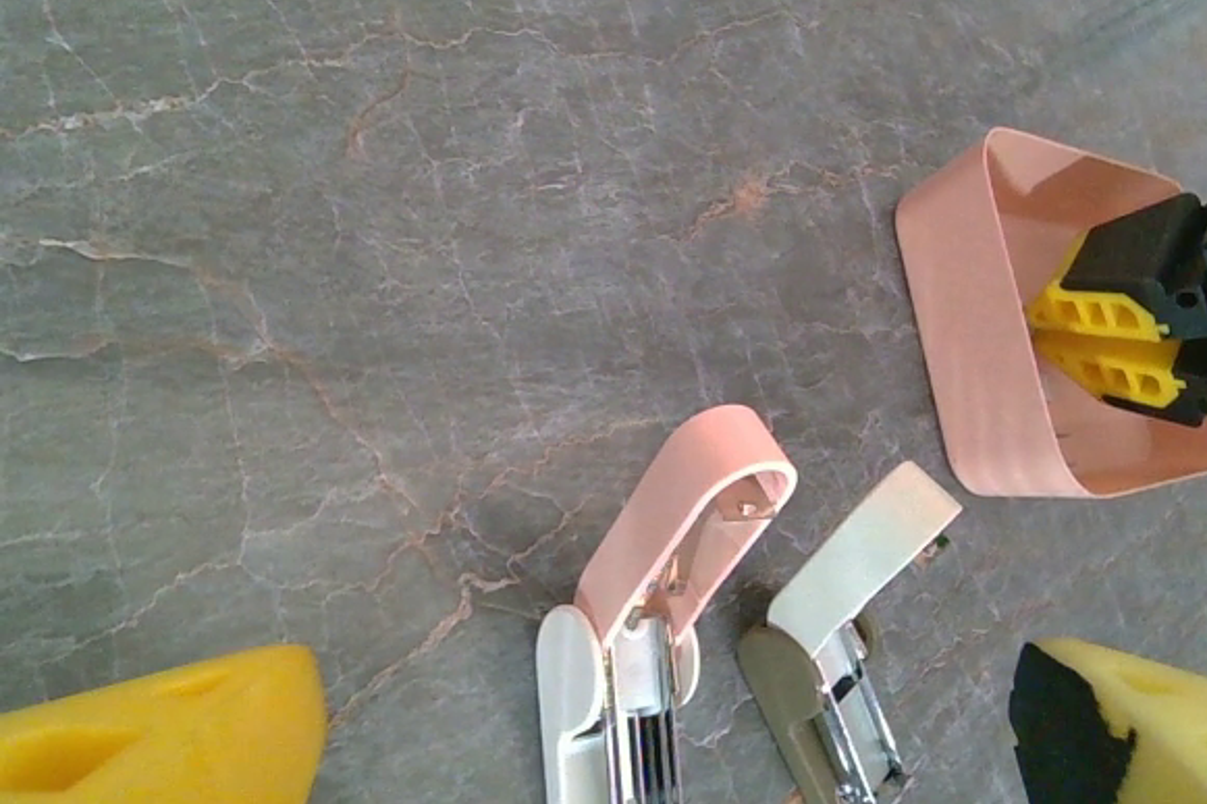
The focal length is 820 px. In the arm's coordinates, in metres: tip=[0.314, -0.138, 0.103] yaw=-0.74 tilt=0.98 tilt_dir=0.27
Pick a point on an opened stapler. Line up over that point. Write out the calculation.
Opened stapler: at (674, 526)
Going straight down, the gripper lands at: (386, 675)
Offset right in the image ~ 0.031 m
Offset up in the image ~ 0.025 m
Image right, in the arm's axes = (cos(yaw), sin(yaw)) = (cos(-0.74), sin(-0.74)) = (0.738, -0.674)
Image up, in the arm's axes = (-sin(yaw), cos(yaw)) = (0.674, 0.738)
Move = offset right * image right + offset up * image up = 0.031 * (0.738, -0.674) + 0.025 * (0.674, 0.738) = (0.040, -0.002) m
Goal = tip + move = (0.314, -0.138) + (0.040, -0.002) = (0.354, -0.140) m
Distance to move = sqrt(0.040**2 + (-0.002)**2) = 0.040 m
Already lined up (within 0.02 m)? 0.040 >= 0.02, so no
